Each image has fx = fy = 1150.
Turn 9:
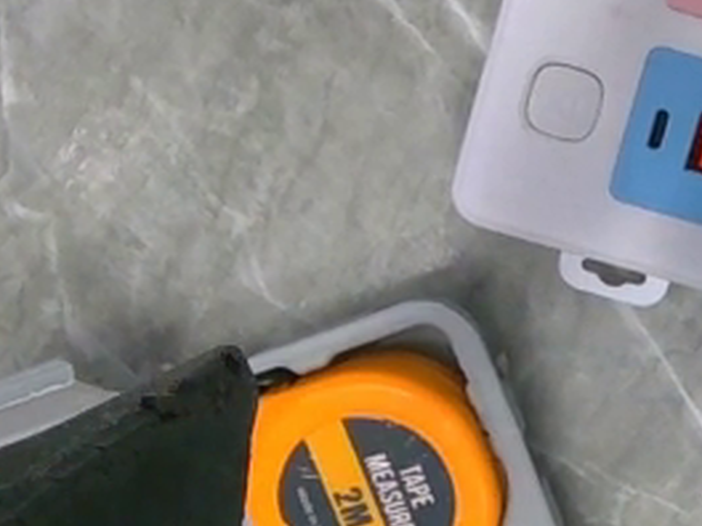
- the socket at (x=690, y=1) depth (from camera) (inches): 9.0
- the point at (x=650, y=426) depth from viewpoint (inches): 10.9
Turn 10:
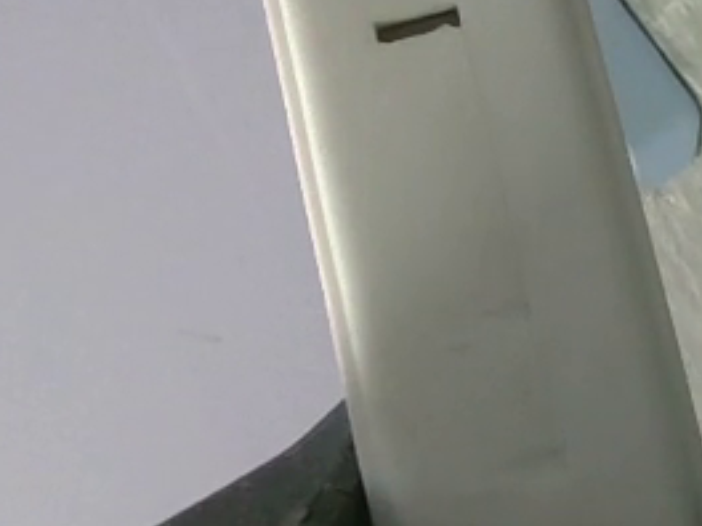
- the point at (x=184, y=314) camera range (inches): 25.6
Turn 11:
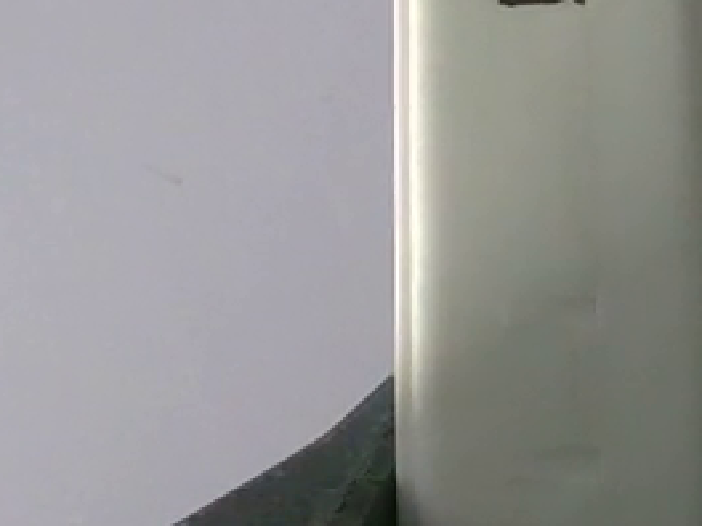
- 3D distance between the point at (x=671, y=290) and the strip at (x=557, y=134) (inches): 0.7
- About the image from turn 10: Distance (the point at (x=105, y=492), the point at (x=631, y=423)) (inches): 23.4
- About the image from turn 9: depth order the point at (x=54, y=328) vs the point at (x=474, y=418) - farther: point at (x=54, y=328)
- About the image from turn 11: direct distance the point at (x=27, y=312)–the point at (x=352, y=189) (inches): 7.0
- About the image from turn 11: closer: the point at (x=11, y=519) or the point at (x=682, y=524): point at (x=682, y=524)
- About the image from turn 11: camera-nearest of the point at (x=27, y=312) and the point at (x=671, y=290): point at (x=671, y=290)
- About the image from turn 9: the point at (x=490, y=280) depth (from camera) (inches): 11.1
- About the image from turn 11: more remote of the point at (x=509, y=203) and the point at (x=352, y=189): point at (x=352, y=189)
